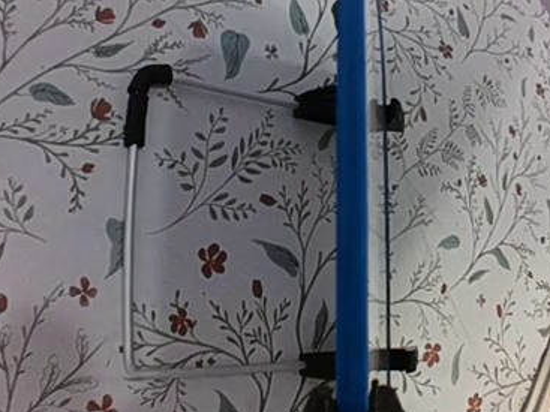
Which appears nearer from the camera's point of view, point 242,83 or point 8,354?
point 8,354

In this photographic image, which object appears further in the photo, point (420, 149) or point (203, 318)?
point (420, 149)

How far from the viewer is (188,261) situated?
0.830 feet

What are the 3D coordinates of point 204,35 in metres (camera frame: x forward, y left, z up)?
(0.281, 0.042, 0.097)

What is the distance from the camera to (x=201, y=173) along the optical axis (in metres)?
0.266

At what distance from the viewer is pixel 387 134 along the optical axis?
344 millimetres

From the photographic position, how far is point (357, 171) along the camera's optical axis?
0.301ft

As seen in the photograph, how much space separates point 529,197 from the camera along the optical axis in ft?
1.413

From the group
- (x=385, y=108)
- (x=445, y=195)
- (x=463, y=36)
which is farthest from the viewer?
(x=463, y=36)

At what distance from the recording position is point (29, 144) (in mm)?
220

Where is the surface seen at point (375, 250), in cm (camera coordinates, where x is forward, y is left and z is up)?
(31.8, -6.3, -2.9)

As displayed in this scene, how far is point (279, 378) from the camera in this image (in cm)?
26.6

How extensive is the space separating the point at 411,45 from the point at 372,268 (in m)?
0.184

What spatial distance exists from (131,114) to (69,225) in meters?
0.063

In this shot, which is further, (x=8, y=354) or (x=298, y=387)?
(x=298, y=387)

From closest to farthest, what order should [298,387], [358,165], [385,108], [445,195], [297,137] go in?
[358,165] < [298,387] < [297,137] < [385,108] < [445,195]

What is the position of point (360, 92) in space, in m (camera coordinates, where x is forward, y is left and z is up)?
(0.094, -0.016, 0.022)

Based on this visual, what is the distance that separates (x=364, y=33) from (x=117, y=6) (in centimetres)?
20.2

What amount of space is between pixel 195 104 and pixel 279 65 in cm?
6.5

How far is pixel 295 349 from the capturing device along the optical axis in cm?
27.5

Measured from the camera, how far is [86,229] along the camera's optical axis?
0.229m

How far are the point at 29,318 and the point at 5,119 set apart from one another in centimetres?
9.0

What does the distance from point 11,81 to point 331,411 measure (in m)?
0.212
